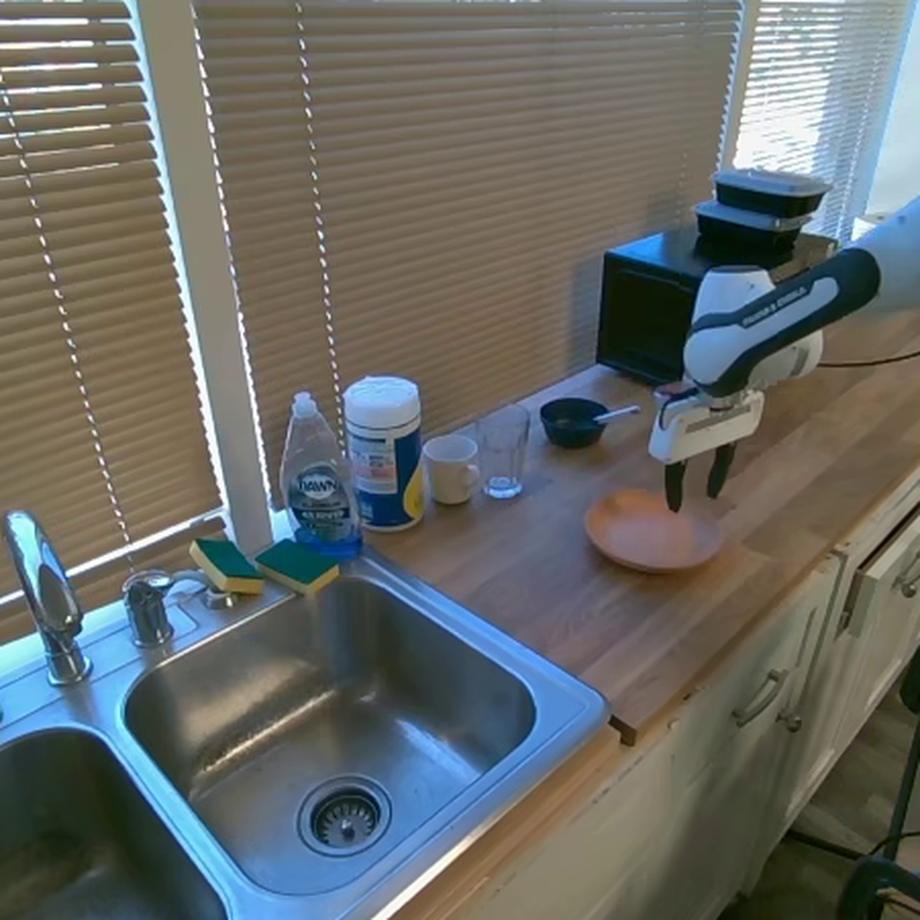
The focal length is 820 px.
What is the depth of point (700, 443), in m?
1.12
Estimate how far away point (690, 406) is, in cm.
107.9
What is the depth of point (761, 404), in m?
1.16
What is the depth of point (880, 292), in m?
0.79
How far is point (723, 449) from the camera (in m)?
1.18
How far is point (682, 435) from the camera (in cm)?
108.9
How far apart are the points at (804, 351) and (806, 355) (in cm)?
0.7
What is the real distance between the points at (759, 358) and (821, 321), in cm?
8.3
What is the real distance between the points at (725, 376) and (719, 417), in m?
0.21
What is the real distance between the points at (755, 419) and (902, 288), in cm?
40.2
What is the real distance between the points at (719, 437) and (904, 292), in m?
0.38
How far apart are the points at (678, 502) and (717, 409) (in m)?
0.15
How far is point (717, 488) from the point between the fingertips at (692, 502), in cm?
4.4
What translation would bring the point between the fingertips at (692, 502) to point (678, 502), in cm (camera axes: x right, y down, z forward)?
-3.2, -0.1, -4.1
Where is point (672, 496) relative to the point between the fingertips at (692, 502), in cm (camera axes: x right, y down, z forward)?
-4.1, -1.0, -3.9
